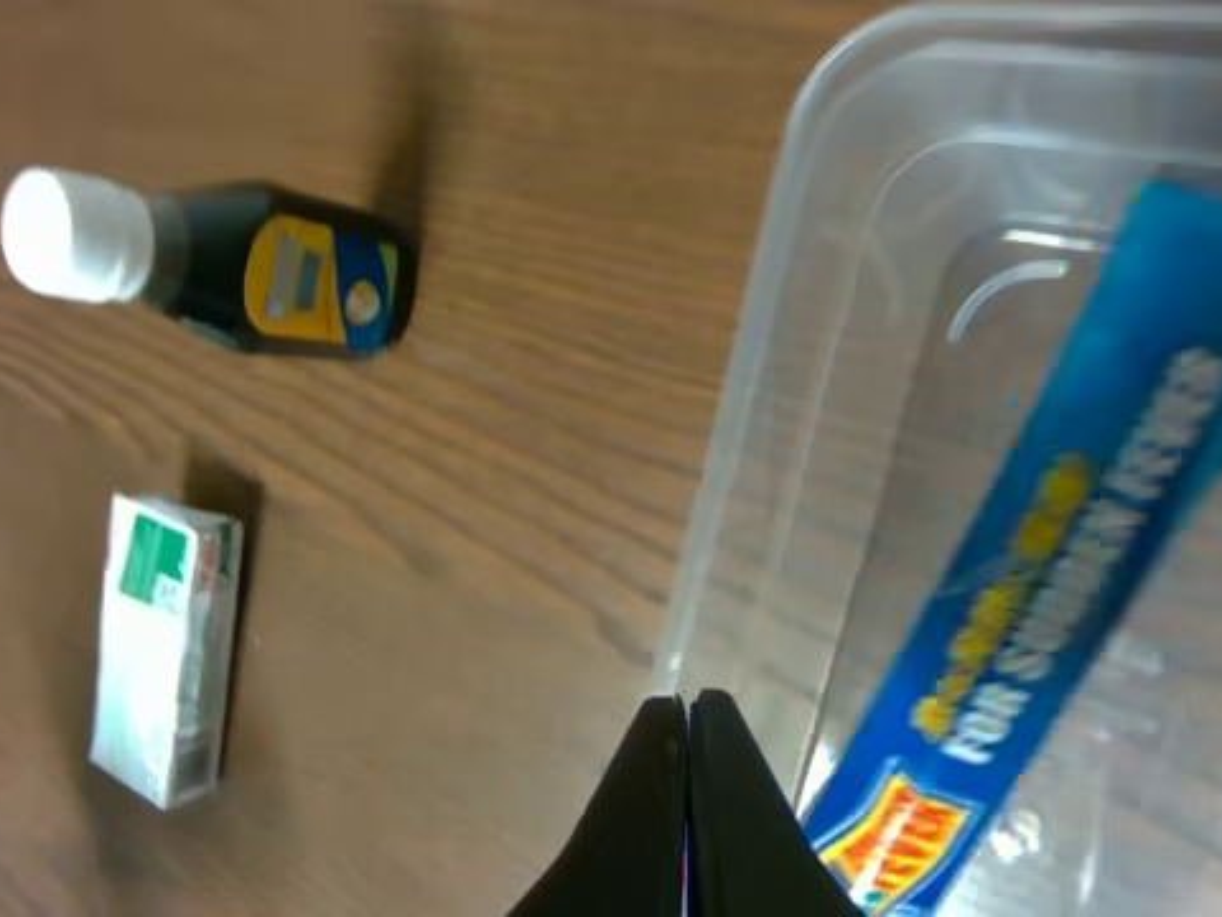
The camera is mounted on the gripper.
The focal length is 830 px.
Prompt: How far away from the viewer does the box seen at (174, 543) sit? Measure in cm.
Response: Roughly 31.6 cm from the viewpoint.

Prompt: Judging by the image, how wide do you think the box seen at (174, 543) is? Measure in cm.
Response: 5.2 cm wide.

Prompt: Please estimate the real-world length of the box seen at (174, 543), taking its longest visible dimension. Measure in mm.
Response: close to 122 mm

